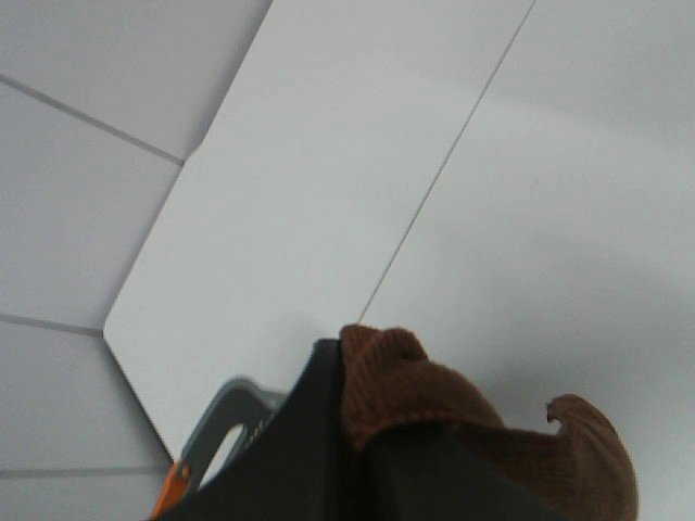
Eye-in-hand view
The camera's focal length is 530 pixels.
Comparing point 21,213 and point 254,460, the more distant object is point 21,213.
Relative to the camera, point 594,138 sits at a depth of 58.4 cm.
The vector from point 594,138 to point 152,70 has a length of 79.7 cm.
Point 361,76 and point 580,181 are 40.9 cm apart.
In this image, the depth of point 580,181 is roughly 58.0 cm.
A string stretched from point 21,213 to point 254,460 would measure 106.7 cm.
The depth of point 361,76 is 85.7 cm.
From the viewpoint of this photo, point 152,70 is 102.0 cm away.
